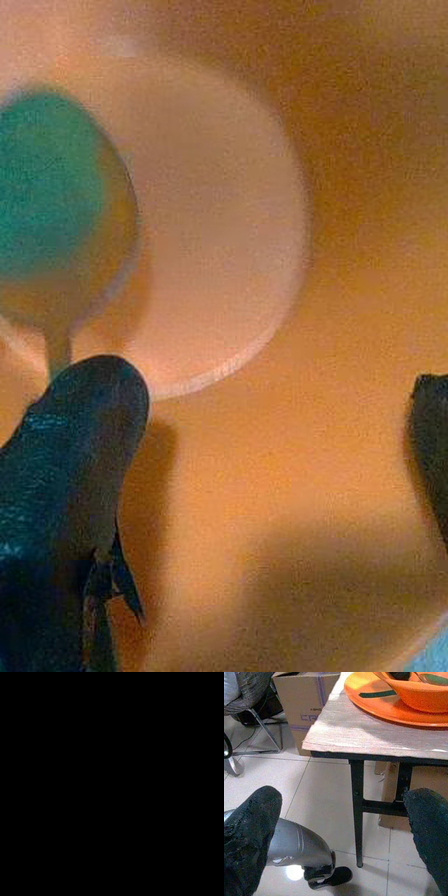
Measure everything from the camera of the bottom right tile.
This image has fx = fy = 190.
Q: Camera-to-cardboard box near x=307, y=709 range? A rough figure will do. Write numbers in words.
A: Ninety-seven centimetres.
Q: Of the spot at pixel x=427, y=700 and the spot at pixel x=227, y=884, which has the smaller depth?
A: The spot at pixel x=227, y=884.
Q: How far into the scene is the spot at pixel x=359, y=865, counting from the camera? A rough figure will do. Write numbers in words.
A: Seventy-six centimetres.
